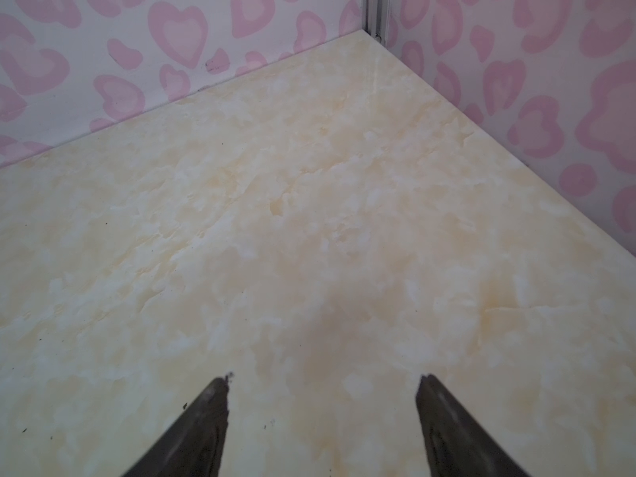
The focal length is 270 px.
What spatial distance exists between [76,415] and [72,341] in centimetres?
5.9

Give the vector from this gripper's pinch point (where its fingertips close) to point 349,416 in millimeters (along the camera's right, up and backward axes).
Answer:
(21, -63, -87)

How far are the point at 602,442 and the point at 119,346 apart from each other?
346 millimetres

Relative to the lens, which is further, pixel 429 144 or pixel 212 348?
pixel 429 144

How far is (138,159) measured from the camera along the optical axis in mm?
335

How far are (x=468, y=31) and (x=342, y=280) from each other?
0.334m

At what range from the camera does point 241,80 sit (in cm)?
39.5

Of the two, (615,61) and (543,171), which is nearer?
(615,61)

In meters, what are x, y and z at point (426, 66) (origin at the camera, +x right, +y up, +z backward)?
(0.168, 0.248, -0.410)

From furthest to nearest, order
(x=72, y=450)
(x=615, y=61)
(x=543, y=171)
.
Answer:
(x=543, y=171) → (x=615, y=61) → (x=72, y=450)

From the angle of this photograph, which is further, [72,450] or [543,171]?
[543,171]

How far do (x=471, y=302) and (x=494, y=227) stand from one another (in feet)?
0.238

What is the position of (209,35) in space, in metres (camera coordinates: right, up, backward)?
(-0.155, 0.272, -0.383)

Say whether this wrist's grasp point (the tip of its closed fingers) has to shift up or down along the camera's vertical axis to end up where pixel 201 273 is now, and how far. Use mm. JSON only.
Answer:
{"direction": "up", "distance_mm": 21}

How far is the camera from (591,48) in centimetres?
23.2

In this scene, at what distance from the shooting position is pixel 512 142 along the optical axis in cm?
33.1

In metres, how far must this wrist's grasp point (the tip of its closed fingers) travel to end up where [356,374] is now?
0.111

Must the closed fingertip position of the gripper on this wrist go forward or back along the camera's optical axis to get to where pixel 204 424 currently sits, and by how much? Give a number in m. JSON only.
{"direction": "back", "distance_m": 0.018}

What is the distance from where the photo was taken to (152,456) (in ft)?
0.204

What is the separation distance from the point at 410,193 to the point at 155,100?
0.401 meters

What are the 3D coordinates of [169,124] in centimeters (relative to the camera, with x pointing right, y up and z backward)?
(-20.0, 14.4, -36.3)

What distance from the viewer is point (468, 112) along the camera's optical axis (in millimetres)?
373

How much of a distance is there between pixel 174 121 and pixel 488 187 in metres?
0.390

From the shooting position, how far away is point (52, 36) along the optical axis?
0.322m

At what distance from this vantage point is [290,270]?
0.239 m

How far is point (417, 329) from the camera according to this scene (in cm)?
20.3

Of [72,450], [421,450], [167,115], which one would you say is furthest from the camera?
[167,115]
